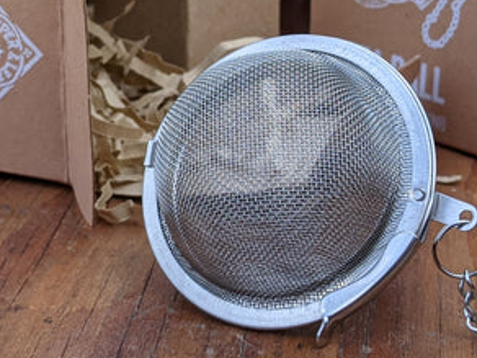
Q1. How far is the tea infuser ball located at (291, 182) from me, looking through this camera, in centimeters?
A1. 39.9

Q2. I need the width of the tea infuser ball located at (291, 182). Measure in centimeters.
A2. 6.7

